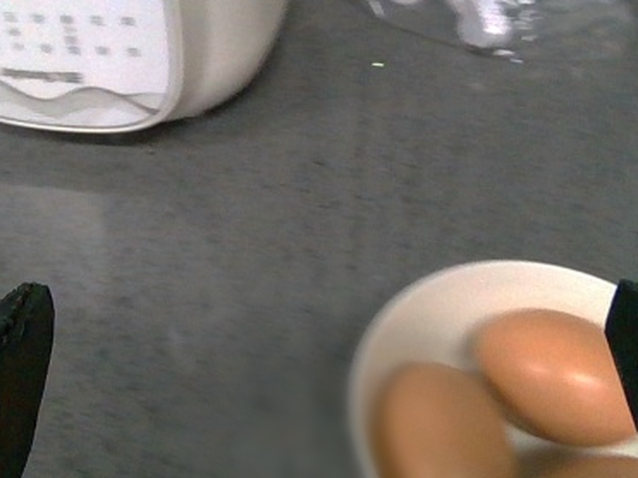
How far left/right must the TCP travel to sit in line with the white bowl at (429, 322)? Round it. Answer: Right: 5 centimeters
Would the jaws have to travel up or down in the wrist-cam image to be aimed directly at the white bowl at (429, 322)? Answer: Down
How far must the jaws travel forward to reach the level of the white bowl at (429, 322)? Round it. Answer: 10 centimeters
